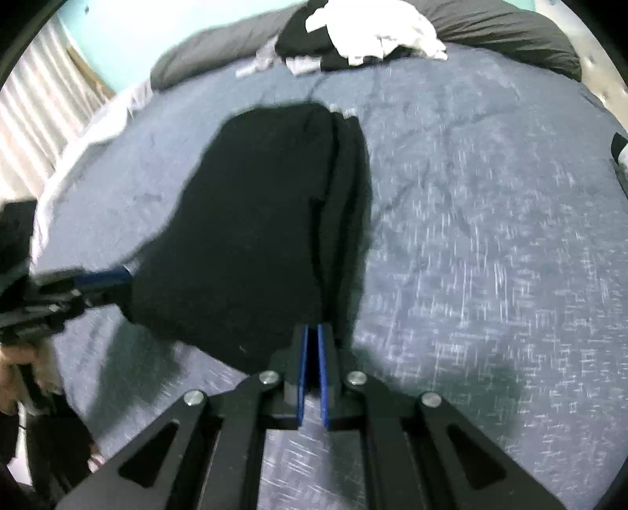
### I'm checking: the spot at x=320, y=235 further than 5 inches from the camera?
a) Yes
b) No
a)

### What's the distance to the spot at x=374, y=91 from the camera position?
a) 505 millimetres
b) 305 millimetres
b)

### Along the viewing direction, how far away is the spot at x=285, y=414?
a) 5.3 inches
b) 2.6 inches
b)

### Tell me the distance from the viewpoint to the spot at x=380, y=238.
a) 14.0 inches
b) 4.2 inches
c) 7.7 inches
c)

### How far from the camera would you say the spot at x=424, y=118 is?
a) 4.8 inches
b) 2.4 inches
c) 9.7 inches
c)

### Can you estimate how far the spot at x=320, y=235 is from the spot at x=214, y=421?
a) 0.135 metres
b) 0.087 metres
a)

